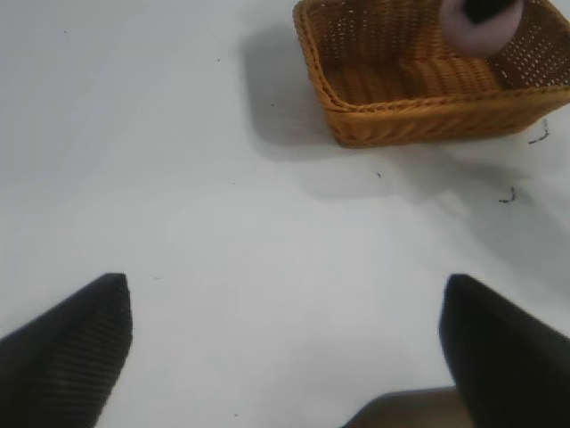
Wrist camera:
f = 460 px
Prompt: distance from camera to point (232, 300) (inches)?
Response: About 13.7 inches

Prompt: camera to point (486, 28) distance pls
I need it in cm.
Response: About 36.6 centimetres

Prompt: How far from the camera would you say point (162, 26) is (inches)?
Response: About 21.4 inches

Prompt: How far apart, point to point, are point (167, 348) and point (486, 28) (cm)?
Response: About 34.3 centimetres

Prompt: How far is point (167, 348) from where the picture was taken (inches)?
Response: About 12.9 inches

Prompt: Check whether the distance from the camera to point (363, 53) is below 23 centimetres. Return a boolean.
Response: False

